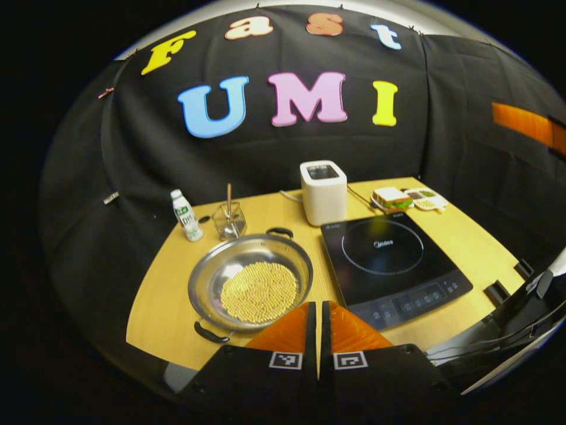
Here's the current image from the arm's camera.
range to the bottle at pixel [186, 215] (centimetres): 59.4
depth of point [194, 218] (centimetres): 62.9
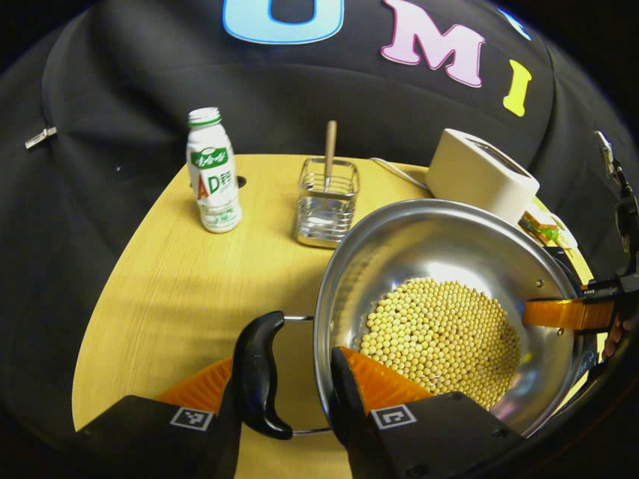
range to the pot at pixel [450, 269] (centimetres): 23.8
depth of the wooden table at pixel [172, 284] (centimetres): 25.7
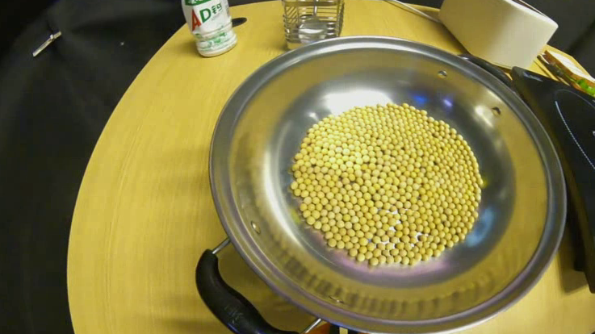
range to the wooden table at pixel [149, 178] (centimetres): 26.1
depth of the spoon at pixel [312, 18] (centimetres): 31.0
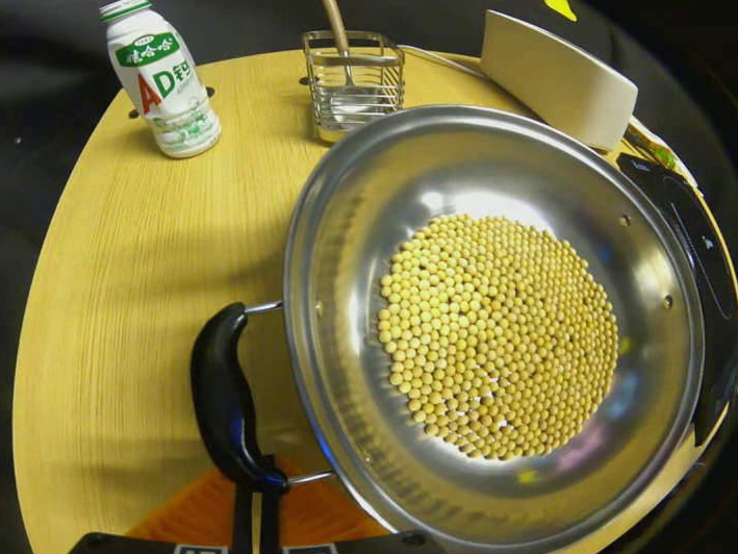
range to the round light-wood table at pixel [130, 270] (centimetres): 19.7
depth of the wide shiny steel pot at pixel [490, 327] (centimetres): 19.3
